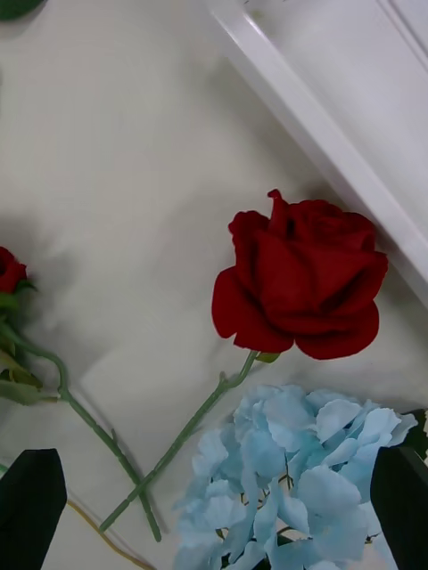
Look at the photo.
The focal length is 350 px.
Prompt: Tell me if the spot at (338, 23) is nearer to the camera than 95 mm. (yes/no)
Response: no

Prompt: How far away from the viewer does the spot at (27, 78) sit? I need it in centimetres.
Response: approximately 21.7 cm

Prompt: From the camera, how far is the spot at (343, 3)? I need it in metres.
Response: approximately 0.175 m

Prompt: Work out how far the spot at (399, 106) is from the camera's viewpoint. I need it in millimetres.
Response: approximately 184 mm

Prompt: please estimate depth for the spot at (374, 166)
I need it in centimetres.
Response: approximately 19.4 cm

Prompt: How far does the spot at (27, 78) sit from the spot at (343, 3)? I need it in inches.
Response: approximately 7.4 in

